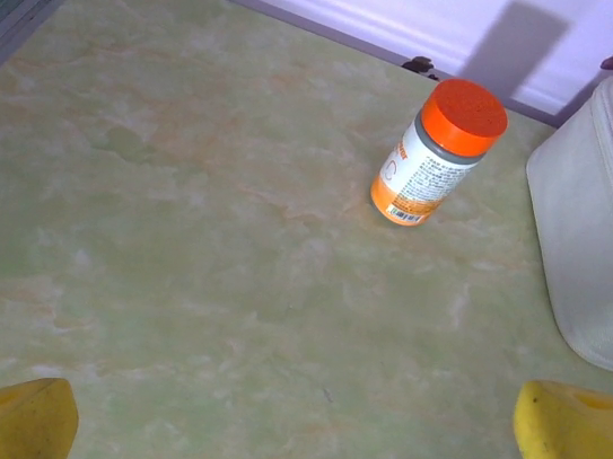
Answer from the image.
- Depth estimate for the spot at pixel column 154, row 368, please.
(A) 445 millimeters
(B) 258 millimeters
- (B) 258 millimeters
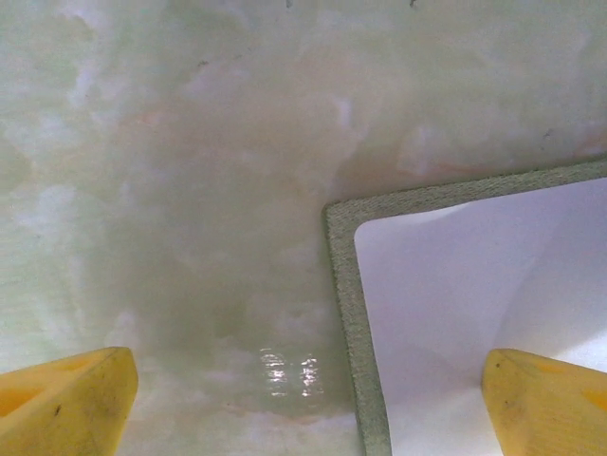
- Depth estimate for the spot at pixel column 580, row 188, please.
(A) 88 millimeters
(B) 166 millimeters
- (A) 88 millimeters
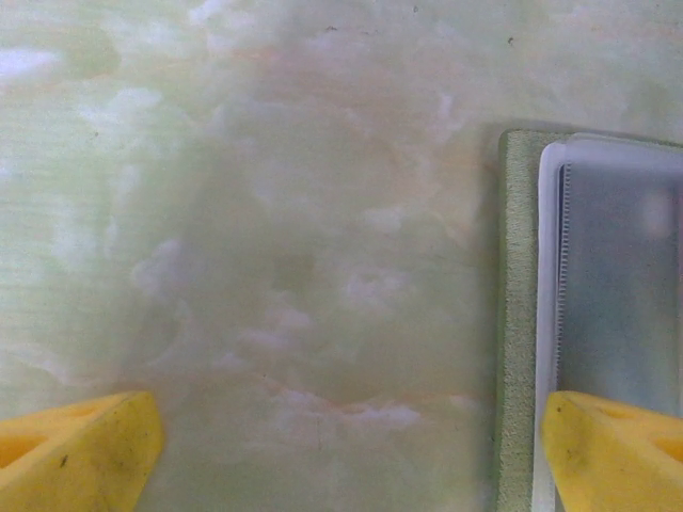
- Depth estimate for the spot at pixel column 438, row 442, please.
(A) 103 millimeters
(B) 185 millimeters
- (A) 103 millimeters
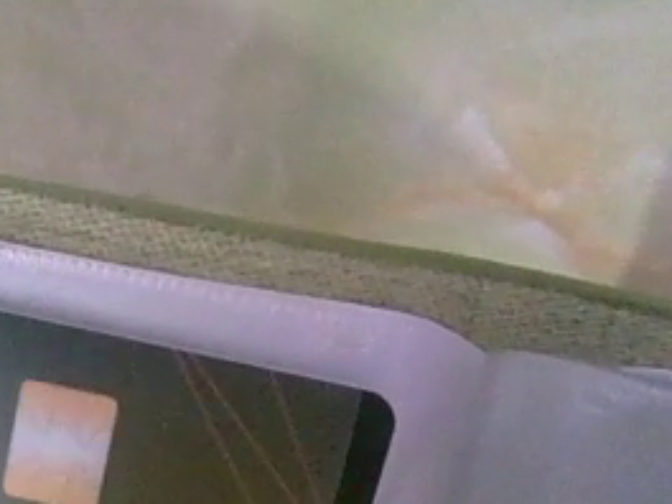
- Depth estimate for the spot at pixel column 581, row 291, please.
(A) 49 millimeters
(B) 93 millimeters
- (B) 93 millimeters
